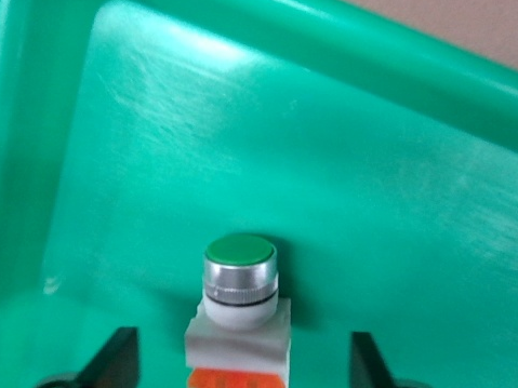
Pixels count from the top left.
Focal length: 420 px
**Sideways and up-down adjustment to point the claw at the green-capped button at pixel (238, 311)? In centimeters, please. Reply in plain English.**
You point straight at the green-capped button at pixel (238, 311) after moving 0.1 cm to the left and 2.5 cm up.

